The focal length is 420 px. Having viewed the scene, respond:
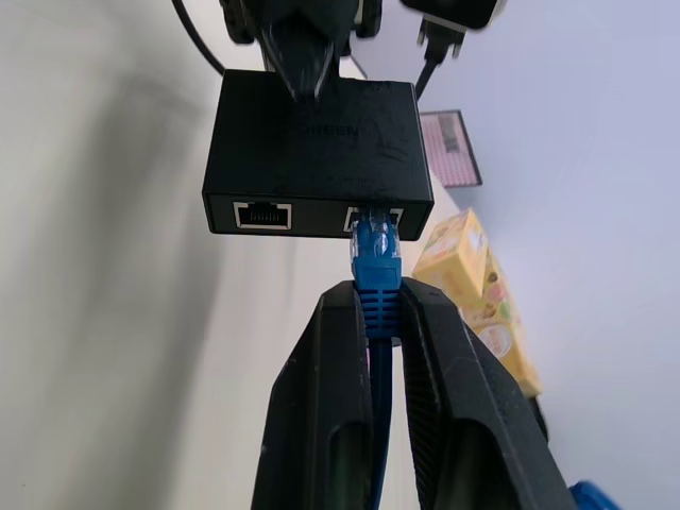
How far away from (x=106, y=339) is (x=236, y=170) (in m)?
0.11

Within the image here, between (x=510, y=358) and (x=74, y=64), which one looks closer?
(x=74, y=64)

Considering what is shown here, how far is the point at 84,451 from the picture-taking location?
0.15 m

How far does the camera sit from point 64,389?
15.2cm

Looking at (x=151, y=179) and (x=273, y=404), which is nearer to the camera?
(x=273, y=404)

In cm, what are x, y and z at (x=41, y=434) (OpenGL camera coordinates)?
(-10.0, -6.1, -14.2)

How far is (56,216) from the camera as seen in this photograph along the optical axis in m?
0.17

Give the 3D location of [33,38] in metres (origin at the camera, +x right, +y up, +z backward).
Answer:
(-0.145, 0.104, -0.199)

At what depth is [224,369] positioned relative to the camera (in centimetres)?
21.5

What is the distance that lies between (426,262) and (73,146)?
0.38m

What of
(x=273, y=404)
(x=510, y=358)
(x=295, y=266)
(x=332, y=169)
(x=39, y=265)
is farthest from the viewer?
(x=510, y=358)

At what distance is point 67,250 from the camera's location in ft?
0.56

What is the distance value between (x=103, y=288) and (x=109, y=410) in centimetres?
5.1

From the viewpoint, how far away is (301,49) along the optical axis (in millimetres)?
112

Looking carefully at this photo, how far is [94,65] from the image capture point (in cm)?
22.4

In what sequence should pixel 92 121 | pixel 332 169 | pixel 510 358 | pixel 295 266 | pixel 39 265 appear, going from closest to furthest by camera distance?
pixel 332 169
pixel 39 265
pixel 92 121
pixel 295 266
pixel 510 358

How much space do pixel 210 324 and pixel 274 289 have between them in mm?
65

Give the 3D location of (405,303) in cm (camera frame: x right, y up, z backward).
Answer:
(1.5, -1.0, -8.9)

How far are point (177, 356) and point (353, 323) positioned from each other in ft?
0.47

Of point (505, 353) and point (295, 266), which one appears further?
point (505, 353)

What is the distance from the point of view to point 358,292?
0.10 meters

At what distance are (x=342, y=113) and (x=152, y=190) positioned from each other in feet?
0.45

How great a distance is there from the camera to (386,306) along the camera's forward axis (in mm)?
93
